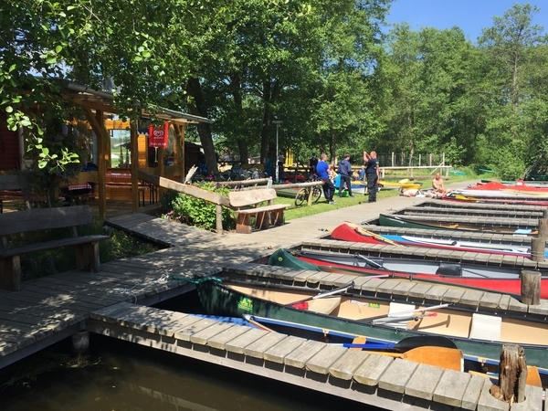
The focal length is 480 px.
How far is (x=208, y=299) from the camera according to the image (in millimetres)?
6020

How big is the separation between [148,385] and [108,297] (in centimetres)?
140

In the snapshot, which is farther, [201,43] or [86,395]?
[201,43]

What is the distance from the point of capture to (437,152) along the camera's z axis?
4700cm

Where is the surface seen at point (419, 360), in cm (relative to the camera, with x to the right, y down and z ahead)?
(133, 141, 434)

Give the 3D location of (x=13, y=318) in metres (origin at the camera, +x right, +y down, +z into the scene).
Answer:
(-2.78, 1.20, 5.07)

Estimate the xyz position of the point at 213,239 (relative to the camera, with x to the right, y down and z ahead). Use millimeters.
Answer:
(-1248, 704, 9766)

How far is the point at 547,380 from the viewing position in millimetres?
4465

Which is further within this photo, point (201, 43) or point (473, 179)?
point (473, 179)

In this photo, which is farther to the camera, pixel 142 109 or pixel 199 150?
pixel 199 150

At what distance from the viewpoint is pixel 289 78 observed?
23.0 meters

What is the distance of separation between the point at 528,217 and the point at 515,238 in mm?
4355

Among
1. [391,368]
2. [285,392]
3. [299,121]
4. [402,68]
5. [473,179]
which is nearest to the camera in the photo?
[391,368]

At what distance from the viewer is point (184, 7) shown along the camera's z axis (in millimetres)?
5512

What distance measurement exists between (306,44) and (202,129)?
6161 mm

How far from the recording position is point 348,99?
27.1m

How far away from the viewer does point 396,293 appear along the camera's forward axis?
5.98m

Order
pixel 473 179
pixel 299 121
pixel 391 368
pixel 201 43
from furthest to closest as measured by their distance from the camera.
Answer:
1. pixel 473 179
2. pixel 299 121
3. pixel 201 43
4. pixel 391 368

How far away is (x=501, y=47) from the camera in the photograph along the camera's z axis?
45.2 m

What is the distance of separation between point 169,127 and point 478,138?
137ft

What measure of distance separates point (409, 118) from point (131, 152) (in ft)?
130

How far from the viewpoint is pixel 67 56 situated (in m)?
4.65

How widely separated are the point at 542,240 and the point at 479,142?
43530 millimetres
